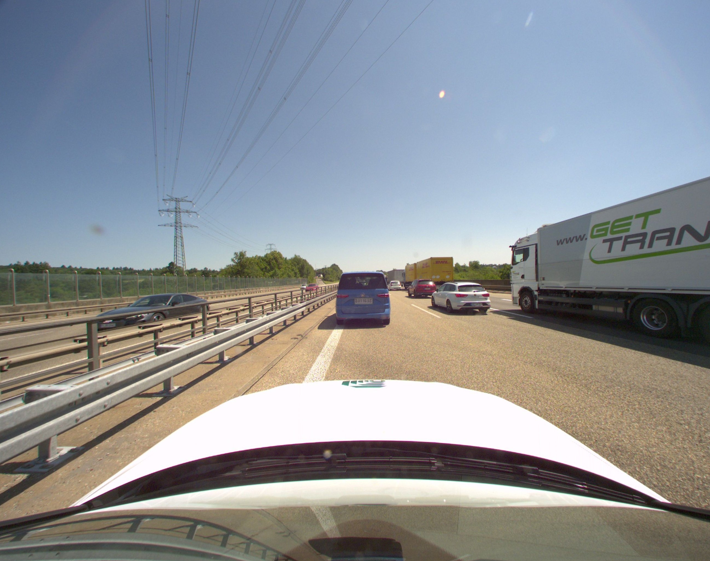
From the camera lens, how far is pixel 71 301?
74.6 feet

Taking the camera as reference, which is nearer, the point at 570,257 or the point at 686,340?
the point at 686,340

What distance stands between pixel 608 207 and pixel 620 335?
374cm

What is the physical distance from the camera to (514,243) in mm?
12824

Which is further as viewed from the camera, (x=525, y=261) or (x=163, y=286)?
(x=163, y=286)

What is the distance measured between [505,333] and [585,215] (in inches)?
199

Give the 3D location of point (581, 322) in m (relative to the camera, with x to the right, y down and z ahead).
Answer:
(7.77, 1.41, 8.99)

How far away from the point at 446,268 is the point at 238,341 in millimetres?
27700

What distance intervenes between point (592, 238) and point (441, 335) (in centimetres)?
612

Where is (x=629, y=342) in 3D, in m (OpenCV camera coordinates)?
(6.34, 1.42, 6.03)

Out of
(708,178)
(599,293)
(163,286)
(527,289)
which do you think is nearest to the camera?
(708,178)

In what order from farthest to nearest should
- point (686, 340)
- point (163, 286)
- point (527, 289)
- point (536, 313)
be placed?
point (163, 286)
point (527, 289)
point (536, 313)
point (686, 340)

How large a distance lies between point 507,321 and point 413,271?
98.9 feet

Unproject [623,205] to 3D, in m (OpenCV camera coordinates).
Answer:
(7.55, -2.08, 7.33)

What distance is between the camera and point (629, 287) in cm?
721

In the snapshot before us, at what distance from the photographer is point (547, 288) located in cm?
1047

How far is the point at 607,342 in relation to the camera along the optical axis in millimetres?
6176

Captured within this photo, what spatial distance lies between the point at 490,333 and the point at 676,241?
15.2 ft

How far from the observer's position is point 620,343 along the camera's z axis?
6.04m

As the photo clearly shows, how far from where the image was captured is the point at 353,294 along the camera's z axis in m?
8.84

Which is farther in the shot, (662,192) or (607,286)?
(607,286)

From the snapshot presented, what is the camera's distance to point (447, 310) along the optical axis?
12686 mm

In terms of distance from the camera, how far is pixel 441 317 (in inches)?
422
